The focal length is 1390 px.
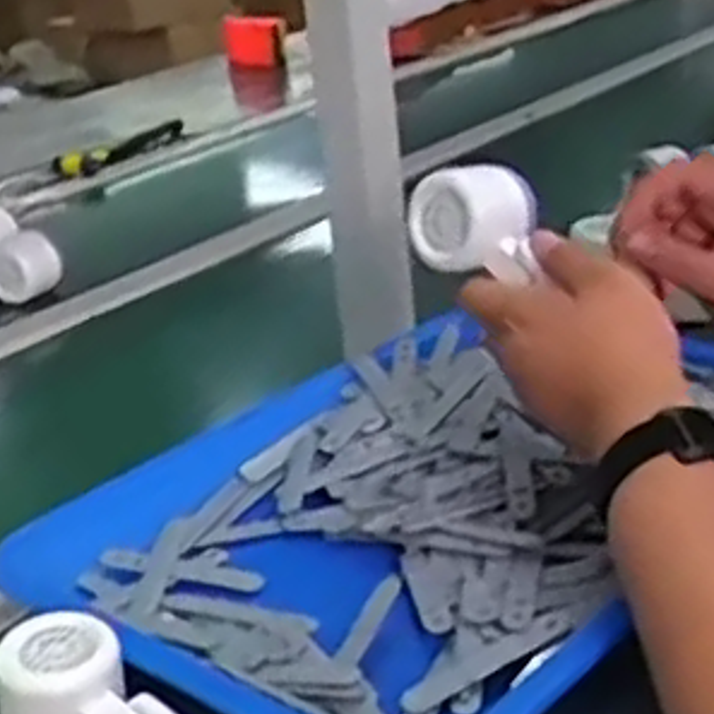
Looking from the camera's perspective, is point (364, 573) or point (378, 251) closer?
point (364, 573)

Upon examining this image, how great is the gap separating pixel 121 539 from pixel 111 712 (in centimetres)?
18.8

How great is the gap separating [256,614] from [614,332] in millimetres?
240

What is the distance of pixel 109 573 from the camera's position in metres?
0.792

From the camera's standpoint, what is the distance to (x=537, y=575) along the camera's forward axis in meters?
0.734

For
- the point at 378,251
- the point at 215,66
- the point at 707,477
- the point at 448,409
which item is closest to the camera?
the point at 707,477

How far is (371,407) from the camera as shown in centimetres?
92.3

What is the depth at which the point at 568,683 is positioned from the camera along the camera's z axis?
0.645 metres

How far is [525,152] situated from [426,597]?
2094mm

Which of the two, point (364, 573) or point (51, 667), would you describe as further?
point (364, 573)

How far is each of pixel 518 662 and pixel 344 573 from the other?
0.405 feet

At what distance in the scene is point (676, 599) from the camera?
0.593m

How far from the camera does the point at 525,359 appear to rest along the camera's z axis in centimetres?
74.6

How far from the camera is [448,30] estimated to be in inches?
111.45

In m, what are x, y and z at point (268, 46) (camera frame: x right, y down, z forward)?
(-0.146, -0.509, 2.277)

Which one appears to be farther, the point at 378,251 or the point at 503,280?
the point at 378,251

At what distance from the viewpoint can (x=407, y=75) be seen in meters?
2.520

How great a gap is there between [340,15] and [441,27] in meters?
1.952

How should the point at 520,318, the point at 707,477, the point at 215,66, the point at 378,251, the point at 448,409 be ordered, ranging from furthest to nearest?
the point at 215,66, the point at 378,251, the point at 448,409, the point at 520,318, the point at 707,477

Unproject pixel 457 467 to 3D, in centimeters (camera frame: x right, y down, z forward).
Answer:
(6.0, 6.6, 82.7)

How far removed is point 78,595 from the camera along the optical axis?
0.780 m

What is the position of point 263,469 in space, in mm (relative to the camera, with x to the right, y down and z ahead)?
(-60, 72, 890)

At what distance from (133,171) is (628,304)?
106.5 centimetres
